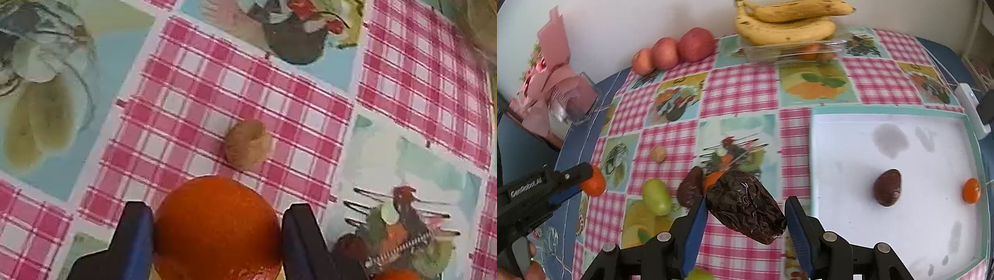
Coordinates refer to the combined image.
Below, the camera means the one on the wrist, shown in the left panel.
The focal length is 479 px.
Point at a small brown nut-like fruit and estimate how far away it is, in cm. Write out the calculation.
Position in the image: (247, 142)
Edges: (225, 133), (269, 157)
Apparent size = sqrt((269 - 225)^2 + (157 - 133)^2) = 50 px
Actual size: about 2.6 cm
Depth = focal length * actual size / apparent size = 479 * 2.6 / 50 = 24.9 cm
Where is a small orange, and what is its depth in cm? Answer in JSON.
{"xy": [218, 242], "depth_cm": 11.3}
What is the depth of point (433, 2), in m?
0.365
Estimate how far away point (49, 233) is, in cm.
20.6
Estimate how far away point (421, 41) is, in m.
0.332
